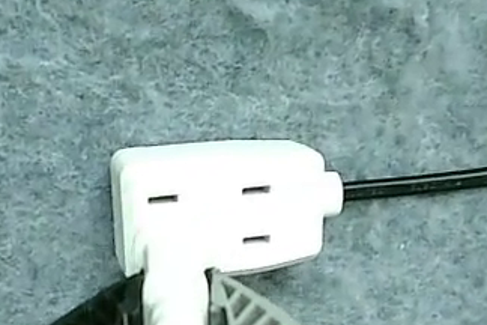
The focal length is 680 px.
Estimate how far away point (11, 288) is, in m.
0.170
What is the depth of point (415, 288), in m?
0.190
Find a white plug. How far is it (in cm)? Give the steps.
Pixel: (229, 206)
Edges: (124, 271), (315, 256)
Size in the image = sqrt((315 - 124)^2 + (271 - 256)^2) = 192 px
True size ≈ 4.6 cm
Depth = focal length * true size / size in the image = 680 * 4.6 / 192 = 16.3 cm
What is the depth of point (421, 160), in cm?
18.1
